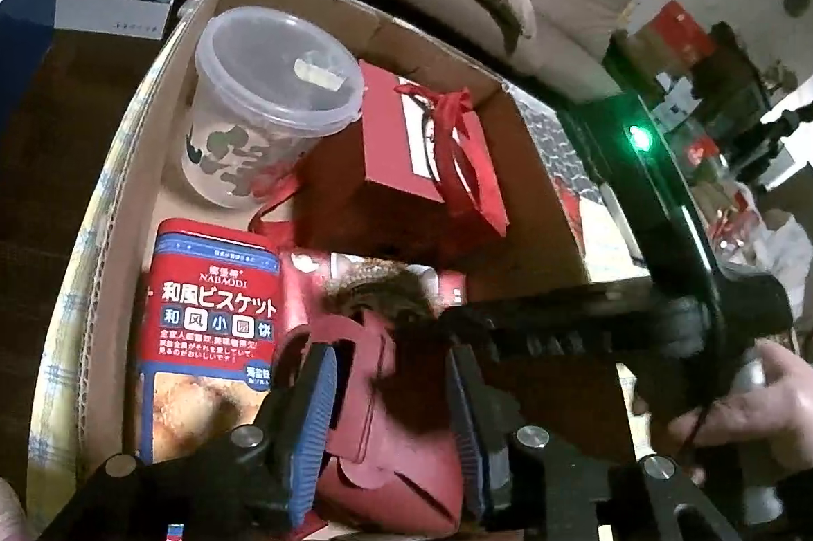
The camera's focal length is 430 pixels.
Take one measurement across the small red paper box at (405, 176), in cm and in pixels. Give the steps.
Actual span ≈ 13.5 cm
Endpoints: (394, 258), (419, 86)
Span in the image = sqrt((419 - 394)^2 + (258 - 86)^2) = 174 px
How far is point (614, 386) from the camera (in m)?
0.218
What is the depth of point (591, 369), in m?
0.234
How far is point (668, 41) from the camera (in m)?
1.875
